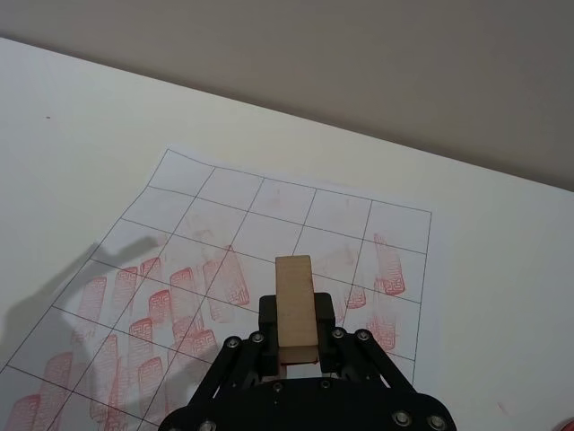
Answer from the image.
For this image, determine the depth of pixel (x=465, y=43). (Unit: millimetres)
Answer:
209 mm
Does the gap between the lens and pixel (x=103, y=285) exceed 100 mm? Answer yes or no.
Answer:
yes
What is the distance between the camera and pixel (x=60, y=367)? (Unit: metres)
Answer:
0.181 m
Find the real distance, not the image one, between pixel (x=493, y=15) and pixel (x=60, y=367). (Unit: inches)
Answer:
11.8 in
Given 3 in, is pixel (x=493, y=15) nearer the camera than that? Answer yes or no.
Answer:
no
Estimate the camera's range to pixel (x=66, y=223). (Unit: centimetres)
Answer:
23.6 cm
